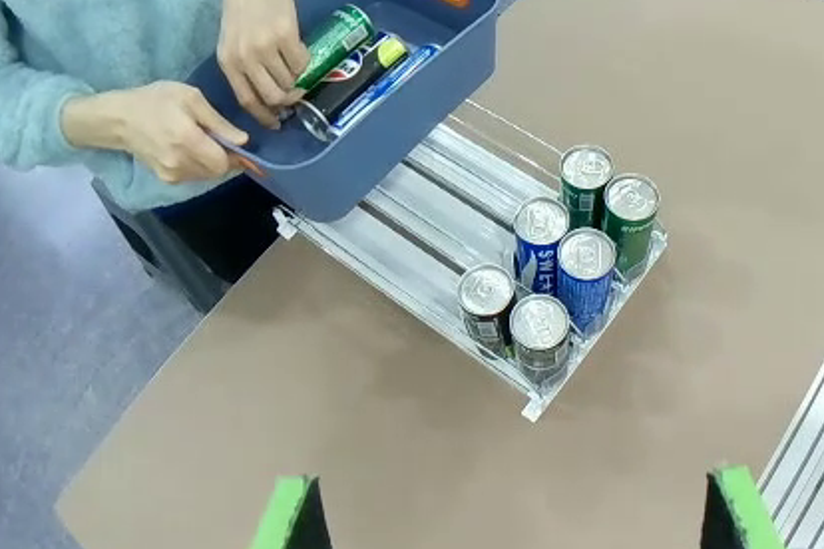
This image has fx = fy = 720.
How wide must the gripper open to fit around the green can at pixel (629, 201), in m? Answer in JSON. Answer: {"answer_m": 0.05}
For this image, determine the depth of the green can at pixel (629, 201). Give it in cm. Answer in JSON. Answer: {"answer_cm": 65}
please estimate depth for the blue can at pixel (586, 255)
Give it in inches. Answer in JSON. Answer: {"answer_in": 25}
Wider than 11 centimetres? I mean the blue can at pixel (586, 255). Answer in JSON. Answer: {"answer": false}
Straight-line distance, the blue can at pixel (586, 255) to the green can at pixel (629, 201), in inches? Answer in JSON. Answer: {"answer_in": 3}
